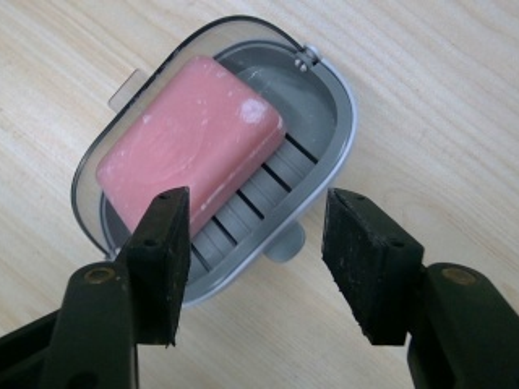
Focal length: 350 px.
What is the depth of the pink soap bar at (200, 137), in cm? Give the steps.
True size: about 8.4 cm
Edge pixels: (123, 221), (247, 88)
Size in pixels = sqrt((247 - 123)^2 + (221 - 88)^2) = 182 px
Distance = focal length * true size / size in pixels = 350 * 8.4 / 182 = 16.2 cm
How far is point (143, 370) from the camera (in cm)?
22.0
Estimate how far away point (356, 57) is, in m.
0.191
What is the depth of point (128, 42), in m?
0.201
